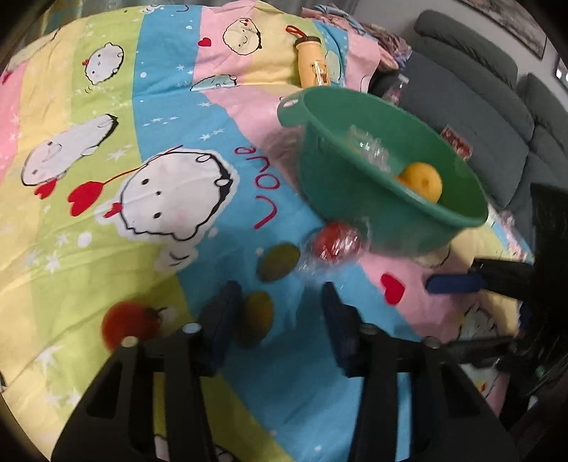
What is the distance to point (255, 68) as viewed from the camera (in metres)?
0.37

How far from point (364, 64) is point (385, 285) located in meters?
0.71

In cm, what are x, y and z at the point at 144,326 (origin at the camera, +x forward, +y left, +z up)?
(8.1, 6.6, -4.5)

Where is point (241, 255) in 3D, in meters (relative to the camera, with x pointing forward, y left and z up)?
(0.138, 0.028, -0.015)

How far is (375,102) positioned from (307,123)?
0.557 feet

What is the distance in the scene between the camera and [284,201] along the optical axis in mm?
178

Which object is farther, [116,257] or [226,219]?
[226,219]

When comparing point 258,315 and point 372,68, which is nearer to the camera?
point 258,315

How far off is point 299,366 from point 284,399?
0.070ft

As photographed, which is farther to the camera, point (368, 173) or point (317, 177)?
point (317, 177)

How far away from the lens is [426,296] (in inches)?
5.86

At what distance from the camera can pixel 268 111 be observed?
0.27m

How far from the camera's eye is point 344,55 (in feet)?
1.58

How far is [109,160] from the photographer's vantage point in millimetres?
159

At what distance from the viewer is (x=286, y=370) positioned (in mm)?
101

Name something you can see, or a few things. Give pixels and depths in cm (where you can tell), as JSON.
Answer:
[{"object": "round green plastic bowl", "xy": [359, 209], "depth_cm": 13.3}, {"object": "grey sofa", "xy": [471, 106]}, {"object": "small green oval fruit", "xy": [257, 318], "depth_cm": 10.7}, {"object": "round red tomato", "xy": [129, 324], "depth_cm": 7.5}, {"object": "striped cartoon-print bedspread", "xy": [106, 199], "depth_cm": 13.3}]

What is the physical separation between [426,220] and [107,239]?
8.29 inches

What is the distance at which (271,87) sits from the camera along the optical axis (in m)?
0.38
